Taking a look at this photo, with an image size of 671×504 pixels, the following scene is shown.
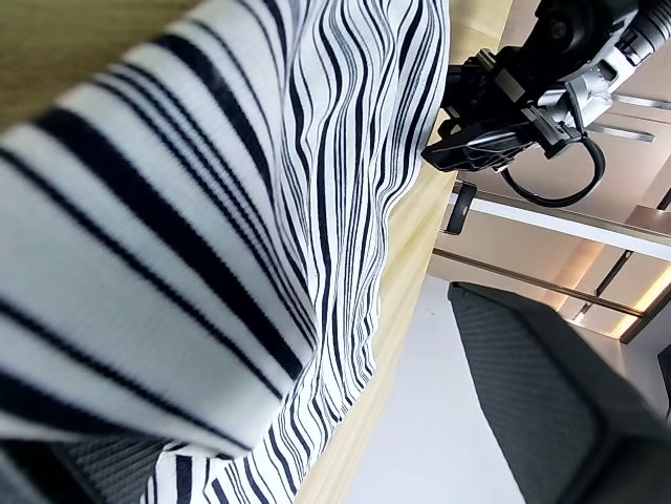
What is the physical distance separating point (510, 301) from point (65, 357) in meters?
0.087

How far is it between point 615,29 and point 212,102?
0.670 ft

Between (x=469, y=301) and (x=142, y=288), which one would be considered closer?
(x=142, y=288)

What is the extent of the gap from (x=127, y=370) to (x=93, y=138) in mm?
41

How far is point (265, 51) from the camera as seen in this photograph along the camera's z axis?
0.067 metres

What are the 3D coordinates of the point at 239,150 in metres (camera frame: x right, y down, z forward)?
(-0.021, -0.026, 0.069)

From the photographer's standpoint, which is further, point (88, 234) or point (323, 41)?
point (323, 41)

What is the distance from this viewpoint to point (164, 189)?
58mm

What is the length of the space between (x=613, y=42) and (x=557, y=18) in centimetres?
3.1

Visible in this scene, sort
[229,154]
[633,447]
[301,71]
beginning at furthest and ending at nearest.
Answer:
[301,71]
[229,154]
[633,447]

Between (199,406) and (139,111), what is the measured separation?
0.207 ft

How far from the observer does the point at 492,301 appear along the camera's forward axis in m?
0.075

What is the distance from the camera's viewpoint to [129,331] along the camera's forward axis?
0.198 feet

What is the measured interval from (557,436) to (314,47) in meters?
0.112

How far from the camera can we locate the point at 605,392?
2.01 inches

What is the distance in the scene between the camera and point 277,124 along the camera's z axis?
77 millimetres

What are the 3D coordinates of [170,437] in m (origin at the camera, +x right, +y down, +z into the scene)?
(-0.036, 0.037, 0.071)

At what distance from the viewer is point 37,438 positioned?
1.84 inches

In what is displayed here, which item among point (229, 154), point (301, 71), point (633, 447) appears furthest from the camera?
point (301, 71)

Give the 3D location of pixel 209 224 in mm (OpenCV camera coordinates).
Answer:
(-27, -10, 68)

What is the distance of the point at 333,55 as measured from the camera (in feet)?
0.337

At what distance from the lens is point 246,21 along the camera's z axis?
6.1 centimetres

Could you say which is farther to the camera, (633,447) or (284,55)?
(284,55)
